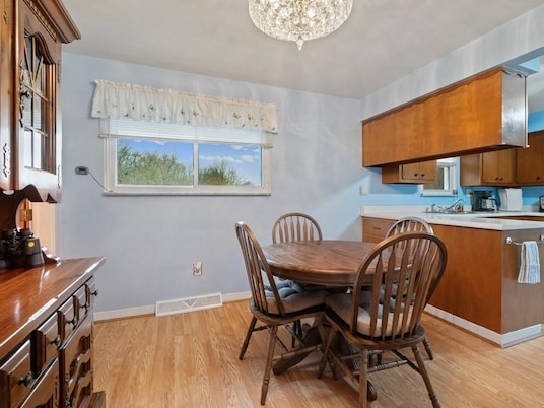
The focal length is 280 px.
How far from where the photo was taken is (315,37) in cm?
162

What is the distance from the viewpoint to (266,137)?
3.09 metres

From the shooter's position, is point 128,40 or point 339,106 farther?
point 339,106

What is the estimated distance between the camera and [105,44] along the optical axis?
7.59 ft

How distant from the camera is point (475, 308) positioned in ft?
6.99

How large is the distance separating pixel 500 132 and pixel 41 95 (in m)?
2.84

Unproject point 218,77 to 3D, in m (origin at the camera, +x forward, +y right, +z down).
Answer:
(2.88, -0.54, -1.30)

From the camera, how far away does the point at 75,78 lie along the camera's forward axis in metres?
2.50

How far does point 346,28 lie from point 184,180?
1961 millimetres

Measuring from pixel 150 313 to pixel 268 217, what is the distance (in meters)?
1.46

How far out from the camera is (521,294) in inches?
79.7

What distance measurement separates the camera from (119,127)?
8.53 feet

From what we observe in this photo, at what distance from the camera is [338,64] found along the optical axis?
2562mm

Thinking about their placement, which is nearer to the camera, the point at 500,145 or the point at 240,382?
the point at 240,382

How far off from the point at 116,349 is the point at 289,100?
2830mm

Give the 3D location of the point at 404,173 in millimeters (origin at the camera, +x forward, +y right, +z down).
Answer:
(3392, 1656, -387)

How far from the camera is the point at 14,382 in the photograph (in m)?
0.69

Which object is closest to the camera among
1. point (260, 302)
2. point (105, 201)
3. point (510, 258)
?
point (260, 302)

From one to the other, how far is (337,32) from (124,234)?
2481mm

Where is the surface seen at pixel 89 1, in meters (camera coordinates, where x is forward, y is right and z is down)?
(1.83, -1.16, -1.29)

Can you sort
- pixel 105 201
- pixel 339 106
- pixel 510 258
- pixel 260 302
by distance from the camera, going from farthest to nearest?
1. pixel 339 106
2. pixel 105 201
3. pixel 510 258
4. pixel 260 302

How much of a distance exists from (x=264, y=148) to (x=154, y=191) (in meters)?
1.22

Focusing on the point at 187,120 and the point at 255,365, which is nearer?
the point at 255,365
